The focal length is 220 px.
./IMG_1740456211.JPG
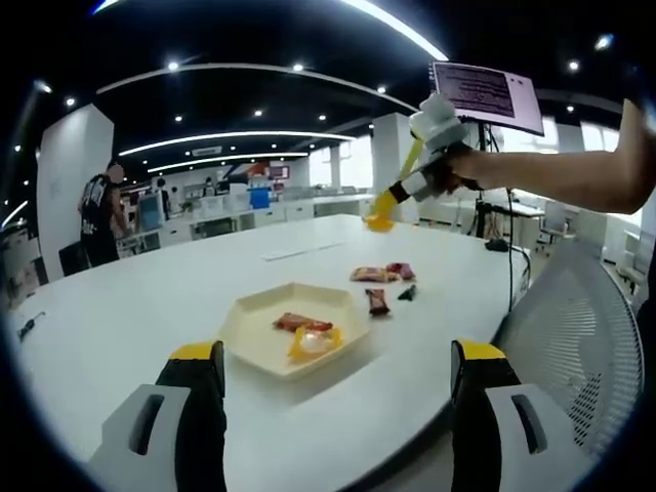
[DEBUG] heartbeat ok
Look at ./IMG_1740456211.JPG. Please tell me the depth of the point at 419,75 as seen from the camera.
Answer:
238.5 cm
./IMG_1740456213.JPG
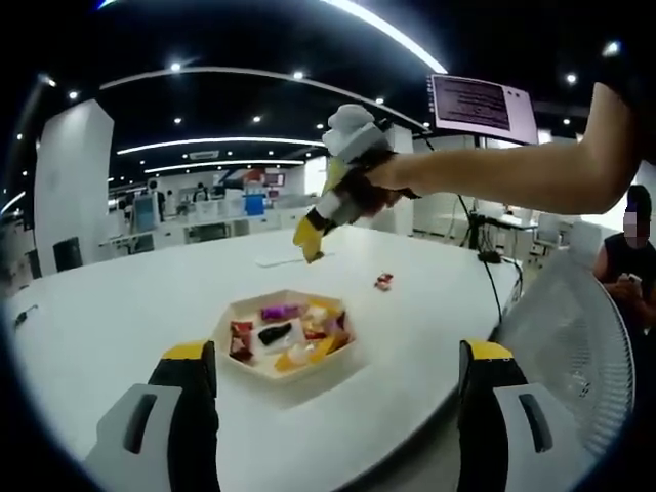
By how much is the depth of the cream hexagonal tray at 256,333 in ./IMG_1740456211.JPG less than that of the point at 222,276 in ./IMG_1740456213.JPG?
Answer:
26.0 cm
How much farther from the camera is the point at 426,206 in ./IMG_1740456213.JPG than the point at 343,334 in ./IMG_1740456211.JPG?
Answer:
434.0 cm
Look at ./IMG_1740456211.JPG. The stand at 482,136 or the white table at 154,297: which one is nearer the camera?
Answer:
the white table
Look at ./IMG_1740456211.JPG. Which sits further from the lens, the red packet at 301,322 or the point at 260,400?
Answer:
the red packet at 301,322
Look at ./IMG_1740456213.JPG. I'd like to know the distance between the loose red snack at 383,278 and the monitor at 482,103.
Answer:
97.1 cm
